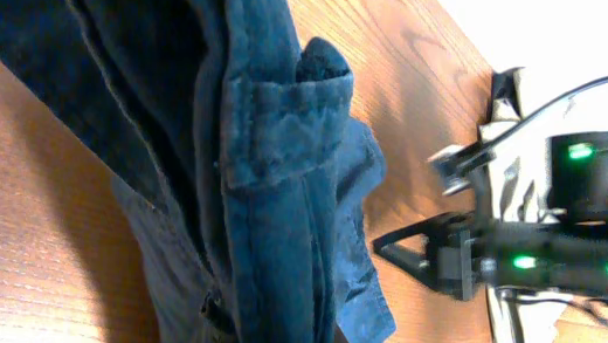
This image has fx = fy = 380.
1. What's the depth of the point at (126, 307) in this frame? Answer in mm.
254 mm.
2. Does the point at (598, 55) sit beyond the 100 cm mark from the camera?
No.
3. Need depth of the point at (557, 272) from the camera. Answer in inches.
11.3 in.
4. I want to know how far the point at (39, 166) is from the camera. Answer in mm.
226 mm.
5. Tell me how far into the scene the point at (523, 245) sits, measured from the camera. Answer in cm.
30.4 cm.
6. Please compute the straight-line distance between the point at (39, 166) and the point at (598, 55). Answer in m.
0.784 m.
